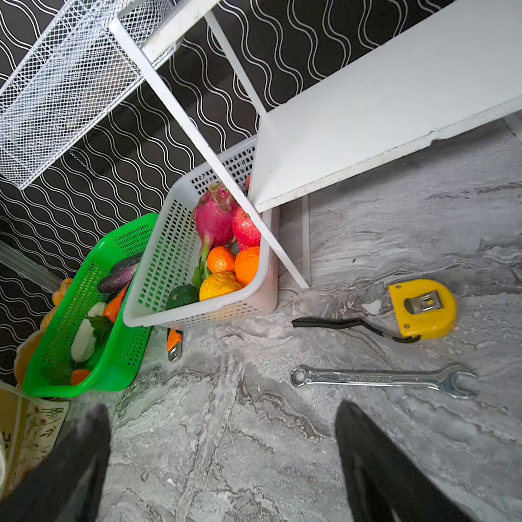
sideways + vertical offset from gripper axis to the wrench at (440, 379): right by 0.208m and down by 0.136m
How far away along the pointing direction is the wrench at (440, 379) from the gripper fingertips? ~0.132m
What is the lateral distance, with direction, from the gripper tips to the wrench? right by 0.208m
